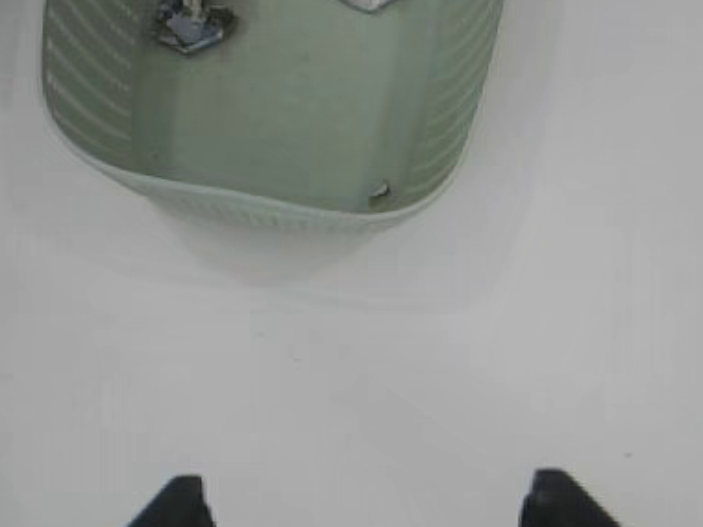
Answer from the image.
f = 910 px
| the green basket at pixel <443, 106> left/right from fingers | right: 0.040 m |
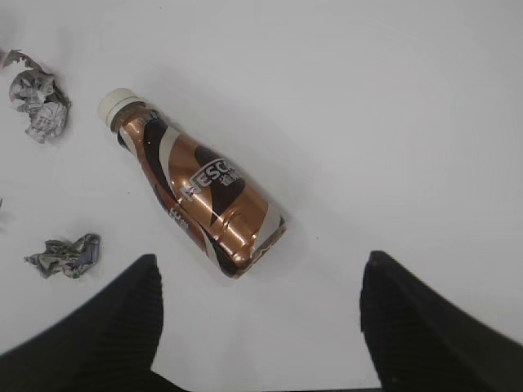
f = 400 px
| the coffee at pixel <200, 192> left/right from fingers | left: 0.037 m |
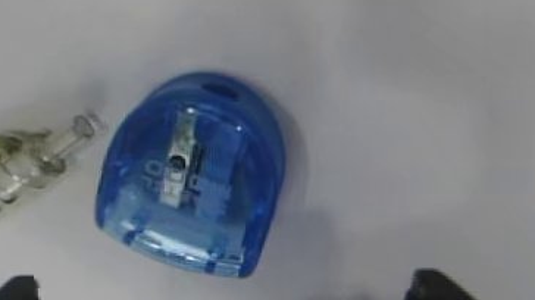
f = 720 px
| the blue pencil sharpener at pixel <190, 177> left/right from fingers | left: 0.005 m |
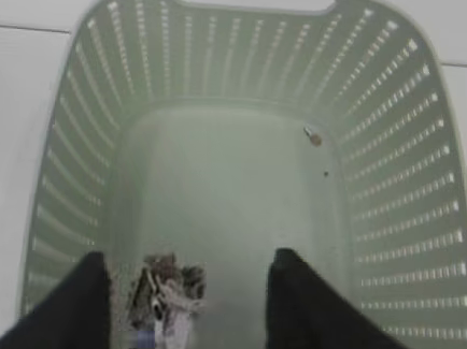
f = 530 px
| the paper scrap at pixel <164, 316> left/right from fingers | left: 0.010 m |
